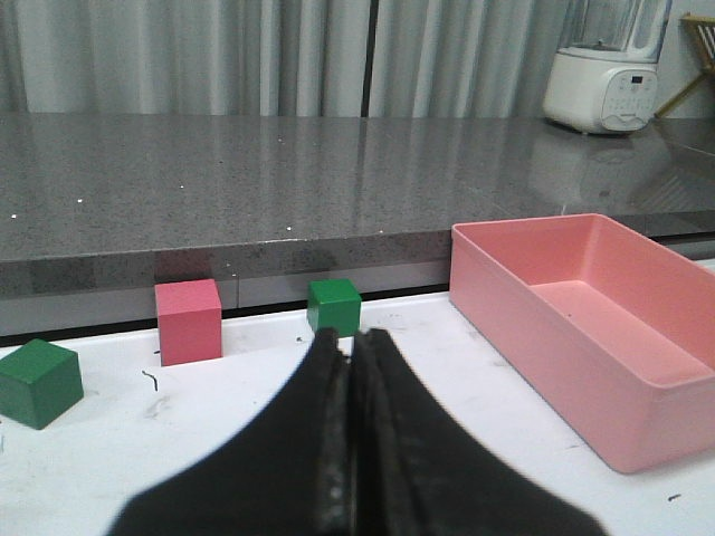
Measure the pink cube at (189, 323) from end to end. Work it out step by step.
Actual size ~ 8.1 cm
Edge pixels: (186, 282), (193, 361)
Size in pixels = sqrt((193 - 186)**2 + (361 - 282)**2) = 79 px
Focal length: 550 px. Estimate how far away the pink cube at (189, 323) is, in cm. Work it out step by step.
Distance = focal length * actual size / size in pixels = 550 * 8.1 / 79 = 56.4 cm
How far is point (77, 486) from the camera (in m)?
0.411
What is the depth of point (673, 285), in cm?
66.0
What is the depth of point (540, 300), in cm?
52.4
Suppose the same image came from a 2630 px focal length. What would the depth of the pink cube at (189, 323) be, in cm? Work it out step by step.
Distance = focal length * actual size / size in pixels = 2630 * 8.1 / 79 = 269.7 cm
